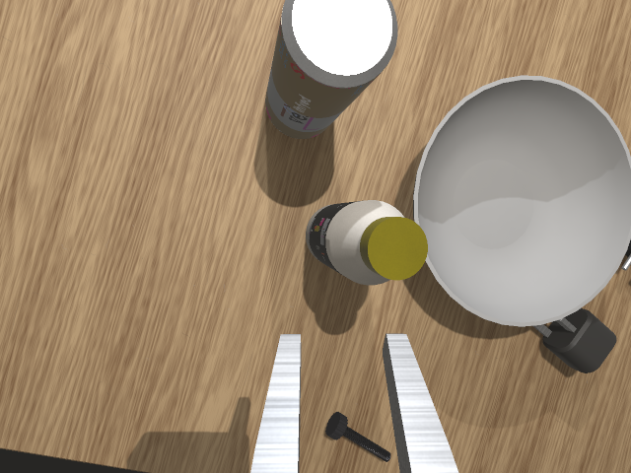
Q: Please tell me the depth of the bottle located at (367, 241) as seen from the camera. In centimeters, please. Digits only.
A: 19.0
Q: Please tell me the depth of the charger located at (579, 340) as seen from the camera. In centimeters, please. Digits only.
A: 32.3
Q: Please tell me the depth of the bowl located at (525, 200) as seen from the camera. In centimeters, please. Digits only.
A: 34.1
